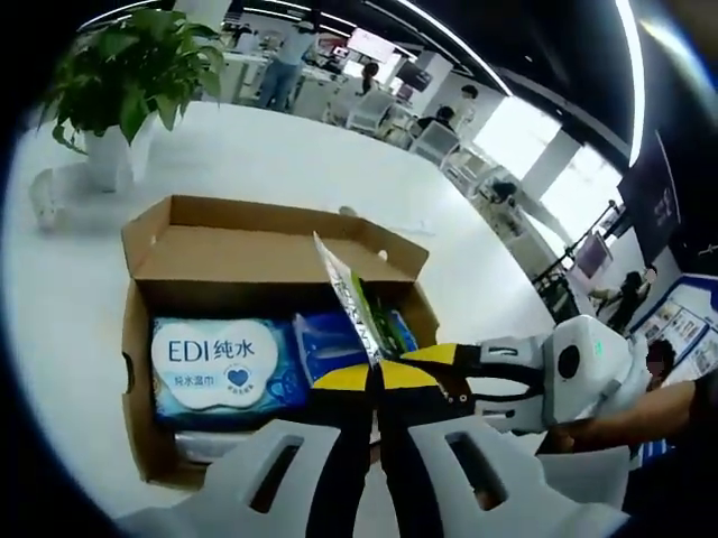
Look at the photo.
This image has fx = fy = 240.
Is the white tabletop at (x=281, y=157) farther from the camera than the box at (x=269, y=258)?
yes
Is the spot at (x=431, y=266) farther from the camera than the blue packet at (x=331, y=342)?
yes
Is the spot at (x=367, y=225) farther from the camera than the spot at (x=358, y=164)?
no
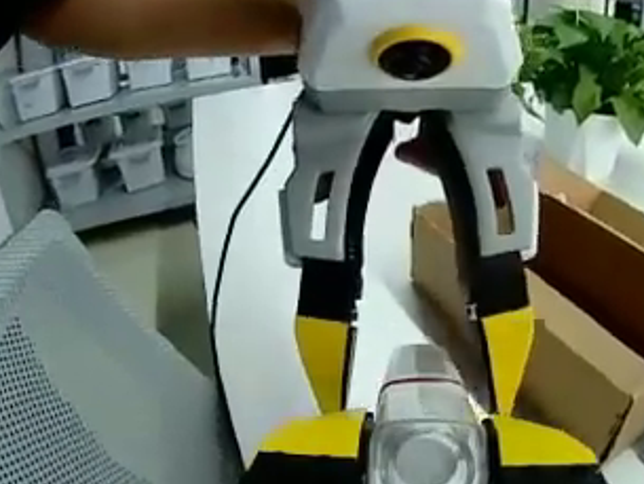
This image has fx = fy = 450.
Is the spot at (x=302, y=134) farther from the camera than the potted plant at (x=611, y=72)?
no
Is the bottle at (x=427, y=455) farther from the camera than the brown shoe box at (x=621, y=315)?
no
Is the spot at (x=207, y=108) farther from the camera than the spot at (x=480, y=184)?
yes
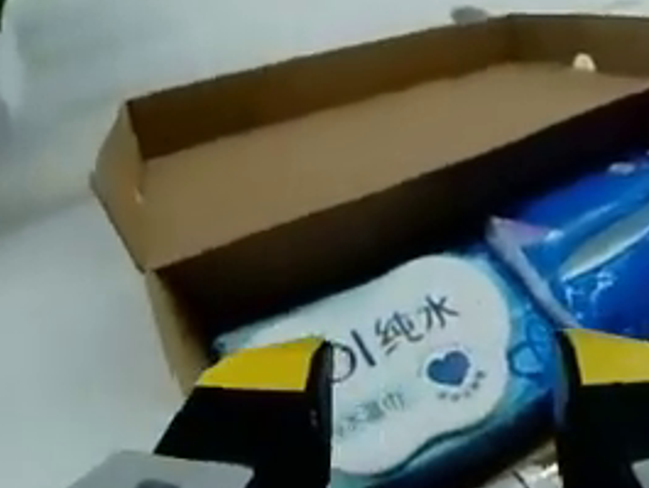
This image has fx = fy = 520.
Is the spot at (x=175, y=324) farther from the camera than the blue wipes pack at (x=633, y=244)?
no
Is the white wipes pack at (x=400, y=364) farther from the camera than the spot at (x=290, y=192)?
no
